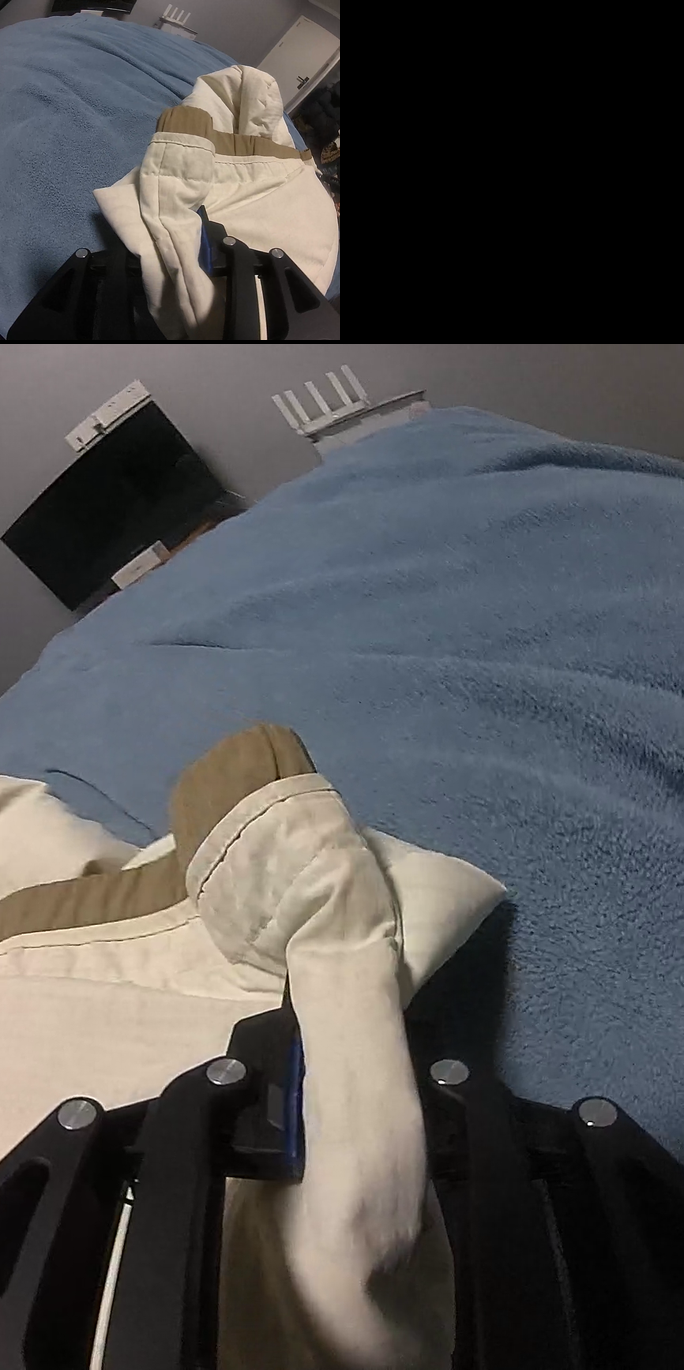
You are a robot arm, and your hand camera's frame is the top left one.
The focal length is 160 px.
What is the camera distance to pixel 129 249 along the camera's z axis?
0.071 m

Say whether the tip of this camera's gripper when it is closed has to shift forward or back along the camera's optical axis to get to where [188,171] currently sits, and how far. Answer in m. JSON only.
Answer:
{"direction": "back", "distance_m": 0.036}

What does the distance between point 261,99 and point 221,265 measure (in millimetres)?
202

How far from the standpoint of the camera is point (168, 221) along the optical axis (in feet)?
0.261

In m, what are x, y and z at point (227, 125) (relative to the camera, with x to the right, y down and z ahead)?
(0.071, -0.055, 0.185)

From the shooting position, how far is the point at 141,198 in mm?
86

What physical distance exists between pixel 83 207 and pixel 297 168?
0.331m

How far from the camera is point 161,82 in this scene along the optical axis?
0.269 metres

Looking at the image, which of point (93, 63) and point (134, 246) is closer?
point (134, 246)

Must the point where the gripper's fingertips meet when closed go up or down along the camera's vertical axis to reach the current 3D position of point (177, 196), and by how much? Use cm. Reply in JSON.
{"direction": "up", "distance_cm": 2.2}

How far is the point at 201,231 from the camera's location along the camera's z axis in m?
0.083

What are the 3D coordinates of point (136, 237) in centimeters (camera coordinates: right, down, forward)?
(-1.7, 3.4, 7.5)

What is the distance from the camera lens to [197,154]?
0.098 metres

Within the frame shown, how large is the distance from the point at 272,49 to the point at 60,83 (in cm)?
291.2

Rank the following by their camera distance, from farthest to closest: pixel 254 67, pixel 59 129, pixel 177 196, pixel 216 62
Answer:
pixel 254 67 > pixel 216 62 > pixel 59 129 > pixel 177 196

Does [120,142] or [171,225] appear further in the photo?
[120,142]

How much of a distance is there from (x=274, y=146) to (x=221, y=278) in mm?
212

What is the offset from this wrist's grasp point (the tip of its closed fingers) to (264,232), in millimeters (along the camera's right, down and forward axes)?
(88, 28, 5)

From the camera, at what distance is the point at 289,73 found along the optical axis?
1.478 metres

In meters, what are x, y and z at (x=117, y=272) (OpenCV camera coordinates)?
(-0.023, 0.044, 0.056)

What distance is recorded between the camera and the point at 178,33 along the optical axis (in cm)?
110.1

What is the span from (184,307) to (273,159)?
0.697 ft

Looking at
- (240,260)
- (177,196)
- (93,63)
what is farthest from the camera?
(93,63)

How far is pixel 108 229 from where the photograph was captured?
0.407 feet

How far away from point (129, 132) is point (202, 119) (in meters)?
0.100

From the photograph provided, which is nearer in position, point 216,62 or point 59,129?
point 59,129

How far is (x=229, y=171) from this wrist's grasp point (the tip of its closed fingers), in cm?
6.5
